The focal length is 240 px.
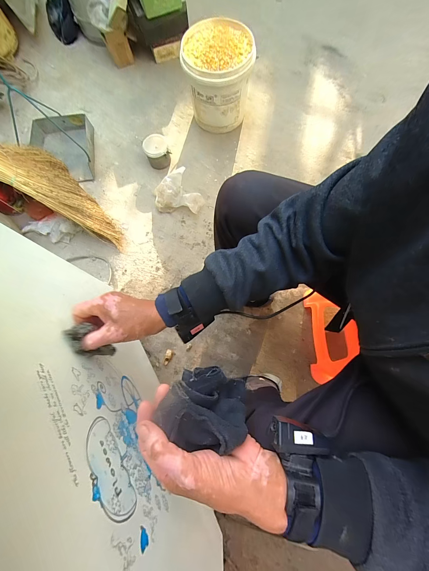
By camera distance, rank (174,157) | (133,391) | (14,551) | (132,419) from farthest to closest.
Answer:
(174,157), (133,391), (132,419), (14,551)

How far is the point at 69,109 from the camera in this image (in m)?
1.184

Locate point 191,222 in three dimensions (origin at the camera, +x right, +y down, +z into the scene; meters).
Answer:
(-0.095, -0.260, 1.002)

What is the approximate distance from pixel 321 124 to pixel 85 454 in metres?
1.433

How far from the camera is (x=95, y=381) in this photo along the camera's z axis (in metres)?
0.391

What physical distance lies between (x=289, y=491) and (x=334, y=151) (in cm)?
126.5

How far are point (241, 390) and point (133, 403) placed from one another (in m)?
0.260

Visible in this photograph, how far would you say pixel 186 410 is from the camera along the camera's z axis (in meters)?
0.254

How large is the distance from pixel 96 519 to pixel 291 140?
4.430ft

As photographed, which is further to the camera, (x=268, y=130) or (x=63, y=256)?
(x=268, y=130)

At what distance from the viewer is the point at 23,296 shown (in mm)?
335

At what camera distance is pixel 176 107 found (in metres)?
1.152

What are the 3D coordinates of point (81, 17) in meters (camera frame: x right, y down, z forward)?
(-0.659, -1.334, 1.211)

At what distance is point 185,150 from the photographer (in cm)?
105.4

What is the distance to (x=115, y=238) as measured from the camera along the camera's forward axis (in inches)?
37.13

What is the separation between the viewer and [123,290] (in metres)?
0.946

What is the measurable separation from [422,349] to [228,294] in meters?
0.225

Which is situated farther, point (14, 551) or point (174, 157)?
point (174, 157)

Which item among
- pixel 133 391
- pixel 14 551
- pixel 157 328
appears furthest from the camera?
pixel 133 391

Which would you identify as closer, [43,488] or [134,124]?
[43,488]

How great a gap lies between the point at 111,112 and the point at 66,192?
21.49 inches

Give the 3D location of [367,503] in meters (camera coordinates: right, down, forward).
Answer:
(0.154, 0.221, 0.246)

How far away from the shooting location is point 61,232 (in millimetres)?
967
